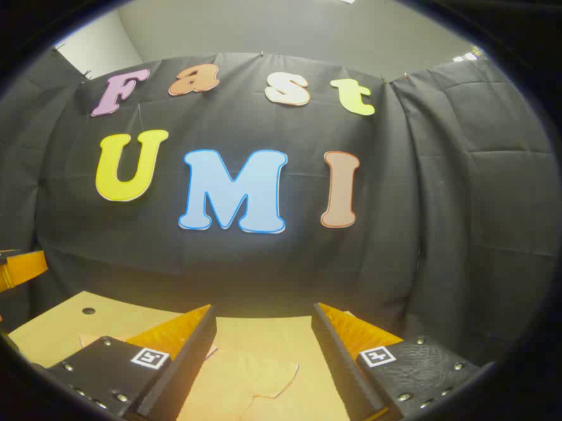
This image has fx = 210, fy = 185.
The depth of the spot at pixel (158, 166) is 59.3 centimeters.
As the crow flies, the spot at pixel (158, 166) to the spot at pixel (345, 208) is 67.9 centimeters.
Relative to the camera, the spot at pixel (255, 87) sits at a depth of 70.1 centimeters.
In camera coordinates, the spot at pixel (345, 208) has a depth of 69.1 centimeters.
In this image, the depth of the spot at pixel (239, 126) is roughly 66.4 centimeters.
